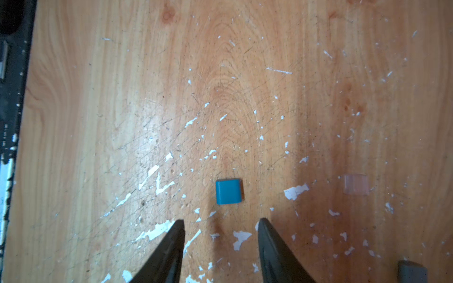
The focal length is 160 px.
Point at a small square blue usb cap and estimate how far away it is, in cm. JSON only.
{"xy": [228, 191], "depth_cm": 12.1}
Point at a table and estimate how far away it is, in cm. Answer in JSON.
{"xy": [98, 97], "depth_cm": 13.4}
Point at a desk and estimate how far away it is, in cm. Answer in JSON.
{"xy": [122, 97], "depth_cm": 13.3}
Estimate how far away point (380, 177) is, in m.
0.127
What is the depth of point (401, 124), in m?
0.130
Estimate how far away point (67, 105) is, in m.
0.133
